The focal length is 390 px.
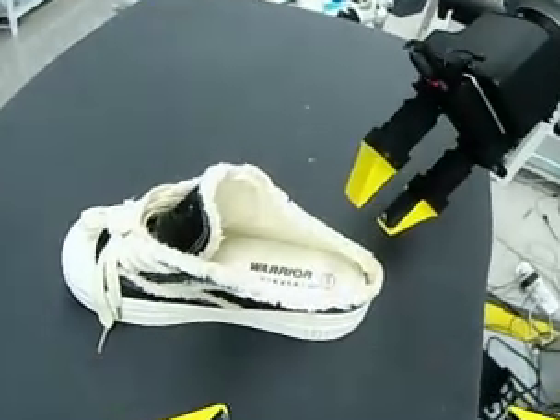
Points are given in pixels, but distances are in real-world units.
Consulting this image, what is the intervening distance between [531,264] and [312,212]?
135.8cm

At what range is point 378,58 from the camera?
0.59m

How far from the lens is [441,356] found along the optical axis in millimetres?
296

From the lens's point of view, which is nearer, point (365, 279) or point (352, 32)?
point (365, 279)

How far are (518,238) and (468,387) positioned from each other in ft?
4.53

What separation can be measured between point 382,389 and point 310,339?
0.232ft

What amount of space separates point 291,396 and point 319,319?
0.06 metres

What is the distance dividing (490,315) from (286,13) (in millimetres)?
1091

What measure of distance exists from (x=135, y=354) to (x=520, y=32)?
14.31 inches

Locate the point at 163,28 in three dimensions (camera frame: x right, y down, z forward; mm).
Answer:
(-215, -316, 607)

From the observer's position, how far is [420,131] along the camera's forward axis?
24.1 cm

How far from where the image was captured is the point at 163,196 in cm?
27.4

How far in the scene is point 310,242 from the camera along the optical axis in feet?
1.00

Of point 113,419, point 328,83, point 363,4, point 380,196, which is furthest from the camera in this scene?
point 363,4

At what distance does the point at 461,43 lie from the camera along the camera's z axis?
0.23 meters

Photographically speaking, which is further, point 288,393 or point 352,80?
point 352,80

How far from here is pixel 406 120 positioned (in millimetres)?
240

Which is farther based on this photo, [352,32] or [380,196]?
[352,32]

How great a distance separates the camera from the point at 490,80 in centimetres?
20.3

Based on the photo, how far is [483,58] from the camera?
0.21 meters

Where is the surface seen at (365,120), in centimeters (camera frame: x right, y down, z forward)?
(10.4, -11.6, 48.0)

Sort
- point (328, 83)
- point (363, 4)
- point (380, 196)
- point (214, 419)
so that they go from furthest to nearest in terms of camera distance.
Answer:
point (363, 4) > point (328, 83) > point (380, 196) > point (214, 419)

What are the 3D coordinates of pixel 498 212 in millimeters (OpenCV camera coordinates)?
(914, -12, 1468)
